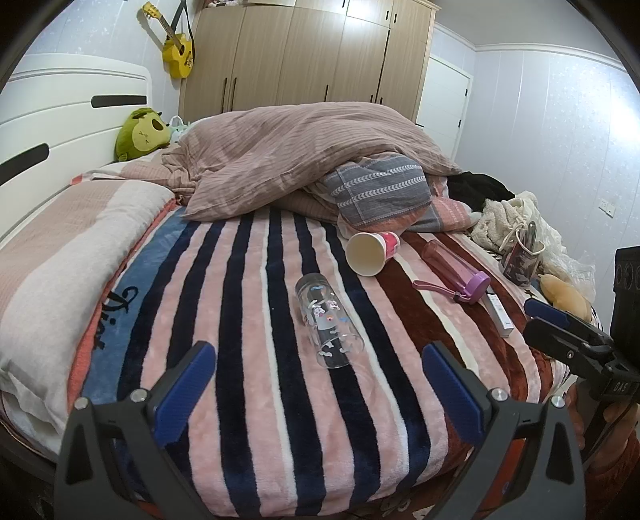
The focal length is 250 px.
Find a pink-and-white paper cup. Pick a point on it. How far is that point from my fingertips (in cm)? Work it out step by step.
Where the fingertips would meet: at (318, 334), depth ~ 13.1 cm
Pink-and-white paper cup: at (371, 251), depth ~ 44.3 cm
Forward = object depth - fingertip depth = 44.3 - 13.1 = 31.2 cm
Right of the fingertips ~ 9.6 cm
Down from the fingertips ~ -6.8 cm
Total distance = sqrt(forward**2 + right**2 + down**2) = sqrt(31.2**2 + 9.6**2 + (-6.8)**2) = 33.3 cm
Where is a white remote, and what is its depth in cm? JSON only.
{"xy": [499, 314], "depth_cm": 39.4}
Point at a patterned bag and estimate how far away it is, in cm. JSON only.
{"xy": [520, 256], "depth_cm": 51.6}
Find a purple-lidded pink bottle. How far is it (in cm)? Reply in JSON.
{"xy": [456, 268], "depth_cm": 48.9}
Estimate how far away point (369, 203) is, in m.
0.547
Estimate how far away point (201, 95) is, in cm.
151.2
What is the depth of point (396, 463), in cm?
20.8
